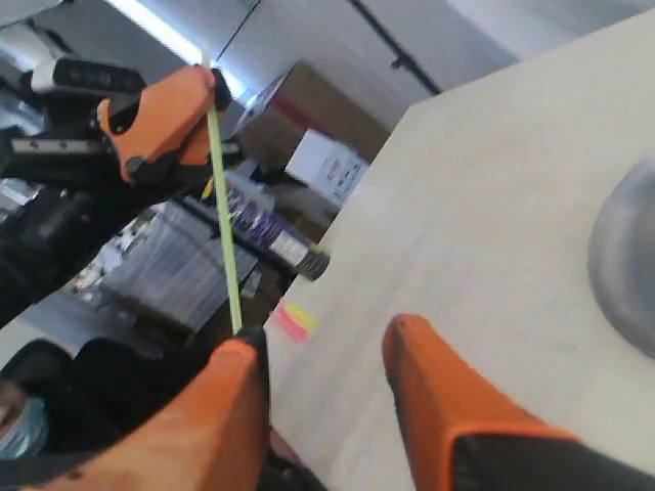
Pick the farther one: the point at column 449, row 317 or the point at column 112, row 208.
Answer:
the point at column 449, row 317
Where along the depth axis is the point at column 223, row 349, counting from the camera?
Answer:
About 10.0cm.
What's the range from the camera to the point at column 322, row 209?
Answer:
227.7cm or so.
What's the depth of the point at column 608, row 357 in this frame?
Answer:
I'd estimate 39.7cm.
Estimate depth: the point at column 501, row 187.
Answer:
I'd say 67.0cm.
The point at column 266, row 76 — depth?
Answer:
Roughly 260.4cm.
